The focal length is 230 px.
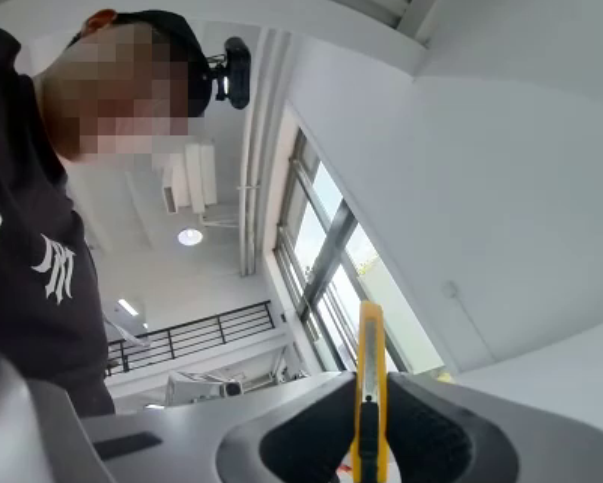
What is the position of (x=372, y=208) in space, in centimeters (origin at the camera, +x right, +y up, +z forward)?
(60.9, 30.0, 192.6)

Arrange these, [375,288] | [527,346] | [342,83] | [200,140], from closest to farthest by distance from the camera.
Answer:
[527,346]
[342,83]
[375,288]
[200,140]

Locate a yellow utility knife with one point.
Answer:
(369, 396)

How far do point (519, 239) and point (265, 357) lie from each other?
22.863 ft

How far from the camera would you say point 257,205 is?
18.562 ft

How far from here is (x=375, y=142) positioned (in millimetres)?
1752

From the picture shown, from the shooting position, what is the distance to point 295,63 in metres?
3.142

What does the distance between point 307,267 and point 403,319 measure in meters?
2.743

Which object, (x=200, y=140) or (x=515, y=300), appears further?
(x=200, y=140)

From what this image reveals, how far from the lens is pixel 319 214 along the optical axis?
3551 millimetres

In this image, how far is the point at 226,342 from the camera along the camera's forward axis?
241.21 inches

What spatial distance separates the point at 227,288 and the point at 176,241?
198.0cm

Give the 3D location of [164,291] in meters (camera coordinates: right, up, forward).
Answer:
(-4.019, -1.342, 6.424)

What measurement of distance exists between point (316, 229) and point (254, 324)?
3.967 meters

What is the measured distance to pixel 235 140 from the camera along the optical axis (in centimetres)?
479.6

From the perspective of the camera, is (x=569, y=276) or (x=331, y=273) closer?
(x=569, y=276)

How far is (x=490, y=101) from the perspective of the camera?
808 millimetres

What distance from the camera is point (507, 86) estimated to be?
70.4 cm
